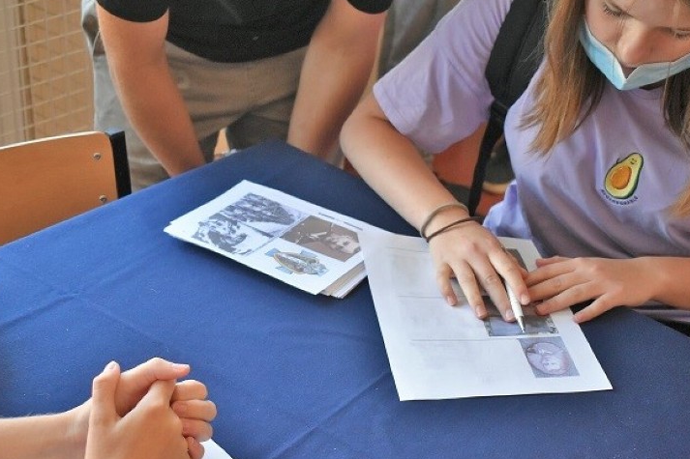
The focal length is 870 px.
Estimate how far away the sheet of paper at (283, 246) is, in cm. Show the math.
Endpoints: (188, 211), (366, 277)
Physical size ≈ 26.2 cm
Size in the image = sqrt((366 - 188)^2 + (277 - 211)^2) = 190 px
Depth = focal length * physical size / size in the image = 870 * 26.2 / 190 = 120.0 cm
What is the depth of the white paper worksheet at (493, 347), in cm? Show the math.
Endpoints: (366, 232), (612, 387)
Physical size ≈ 35.0 cm
Size in the image = sqrt((612 - 366)^2 + (387 - 232)^2) = 291 px
Depth = focal length * physical size / size in the image = 870 * 35.0 / 291 = 104.6 cm
